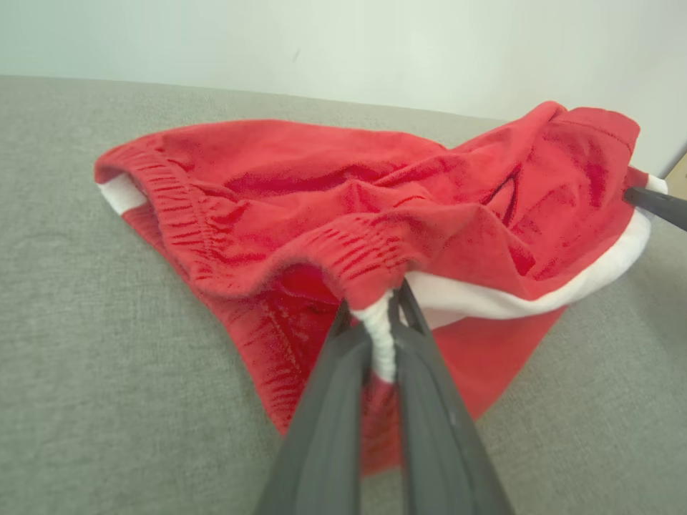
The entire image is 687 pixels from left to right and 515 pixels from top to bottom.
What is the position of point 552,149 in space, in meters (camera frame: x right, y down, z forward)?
(0.148, -0.076, 0.237)

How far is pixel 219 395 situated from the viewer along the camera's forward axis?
0.421ft

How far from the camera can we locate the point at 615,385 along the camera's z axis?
0.171 m

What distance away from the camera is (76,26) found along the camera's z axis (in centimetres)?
41.6

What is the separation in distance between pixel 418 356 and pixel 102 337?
122mm

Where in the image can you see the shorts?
(351, 215)

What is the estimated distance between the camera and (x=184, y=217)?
0.155 meters

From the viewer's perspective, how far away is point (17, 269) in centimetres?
14.4

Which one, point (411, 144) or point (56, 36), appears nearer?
point (411, 144)

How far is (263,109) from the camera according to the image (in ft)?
1.047

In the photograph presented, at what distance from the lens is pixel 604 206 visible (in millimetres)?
222

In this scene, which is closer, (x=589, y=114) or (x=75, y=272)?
(x=75, y=272)

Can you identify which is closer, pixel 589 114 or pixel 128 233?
pixel 128 233

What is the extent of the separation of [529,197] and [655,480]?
155 millimetres

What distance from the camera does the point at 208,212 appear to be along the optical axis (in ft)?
0.531

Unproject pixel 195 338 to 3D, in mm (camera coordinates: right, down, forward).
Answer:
(-57, 31, 140)

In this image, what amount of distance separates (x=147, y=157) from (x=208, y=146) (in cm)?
3.1

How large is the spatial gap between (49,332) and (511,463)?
0.181 meters
